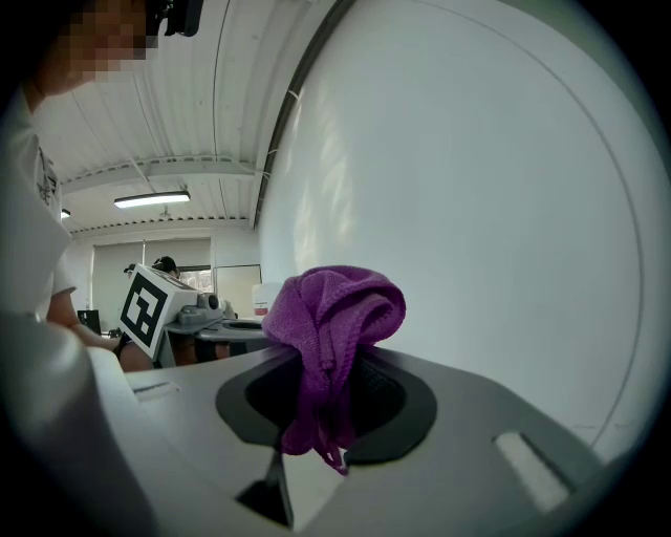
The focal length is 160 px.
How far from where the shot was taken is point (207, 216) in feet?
9.825

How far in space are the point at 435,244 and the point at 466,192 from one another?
0.353ft

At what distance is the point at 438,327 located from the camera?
264 millimetres

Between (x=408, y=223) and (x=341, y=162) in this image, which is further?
(x=341, y=162)

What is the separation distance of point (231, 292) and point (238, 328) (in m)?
3.590

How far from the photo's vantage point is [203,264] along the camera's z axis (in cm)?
324.1

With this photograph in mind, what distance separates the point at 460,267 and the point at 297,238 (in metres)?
0.865

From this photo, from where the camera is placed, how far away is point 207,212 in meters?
2.829

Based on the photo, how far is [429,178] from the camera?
0.849 feet

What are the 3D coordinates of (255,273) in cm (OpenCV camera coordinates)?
(-179.2, 15.7, 332.3)

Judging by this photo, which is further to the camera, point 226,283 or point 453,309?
point 226,283

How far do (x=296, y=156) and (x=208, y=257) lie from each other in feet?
12.354

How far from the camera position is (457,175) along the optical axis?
21.2cm

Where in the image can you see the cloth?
(333,314)

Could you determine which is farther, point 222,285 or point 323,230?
point 222,285

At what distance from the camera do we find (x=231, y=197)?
8.420 ft

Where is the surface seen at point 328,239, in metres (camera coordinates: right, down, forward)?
(-0.026, -0.103, 0.607)

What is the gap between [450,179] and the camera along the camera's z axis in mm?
225
